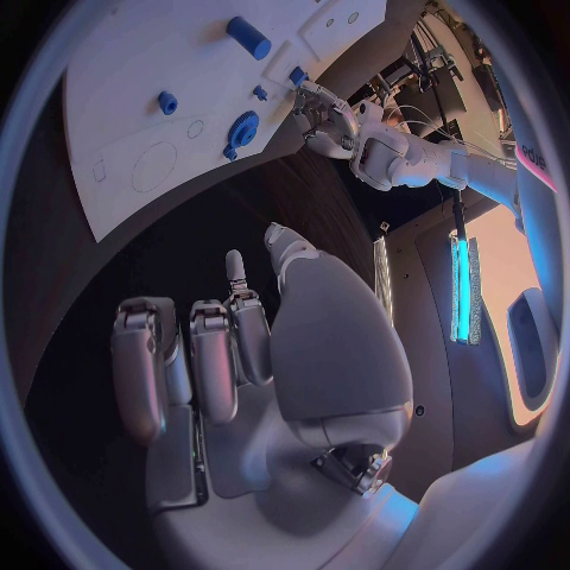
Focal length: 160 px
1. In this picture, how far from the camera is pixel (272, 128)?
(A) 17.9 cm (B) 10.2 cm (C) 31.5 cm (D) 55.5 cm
C
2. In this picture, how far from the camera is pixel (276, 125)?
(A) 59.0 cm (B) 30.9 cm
B
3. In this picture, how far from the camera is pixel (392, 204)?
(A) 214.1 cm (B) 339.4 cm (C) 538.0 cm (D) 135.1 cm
A
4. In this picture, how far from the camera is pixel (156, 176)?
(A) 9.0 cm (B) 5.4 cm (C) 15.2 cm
C
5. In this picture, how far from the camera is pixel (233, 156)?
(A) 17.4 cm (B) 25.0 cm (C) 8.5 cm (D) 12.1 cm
B
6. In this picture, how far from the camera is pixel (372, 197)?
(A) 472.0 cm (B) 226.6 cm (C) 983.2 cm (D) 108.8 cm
B
